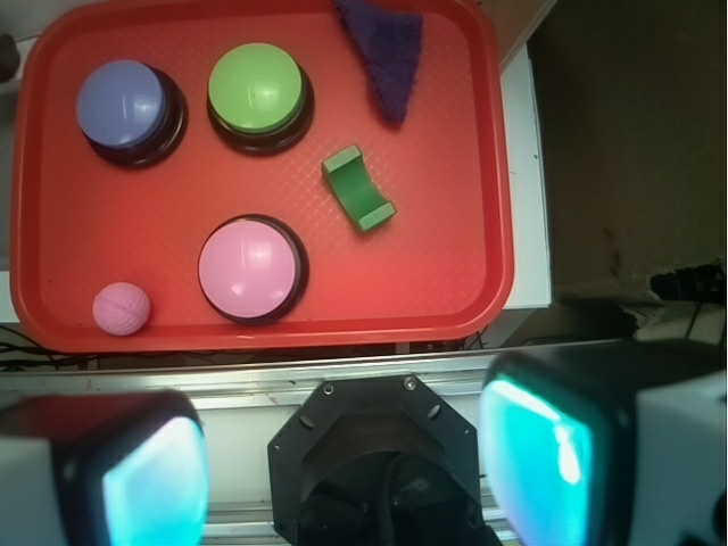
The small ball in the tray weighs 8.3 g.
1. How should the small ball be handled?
Grip it gently around its sides so it doesn't roll away.
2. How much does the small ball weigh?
8.3 g
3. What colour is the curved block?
The curved block is green.
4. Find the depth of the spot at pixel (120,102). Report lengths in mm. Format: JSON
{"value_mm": 284}
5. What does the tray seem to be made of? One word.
Plastic
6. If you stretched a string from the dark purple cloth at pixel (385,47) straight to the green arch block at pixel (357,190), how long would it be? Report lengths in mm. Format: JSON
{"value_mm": 121}
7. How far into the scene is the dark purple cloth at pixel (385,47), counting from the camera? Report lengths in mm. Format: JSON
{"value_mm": 298}
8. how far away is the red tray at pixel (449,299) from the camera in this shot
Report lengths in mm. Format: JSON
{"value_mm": 310}
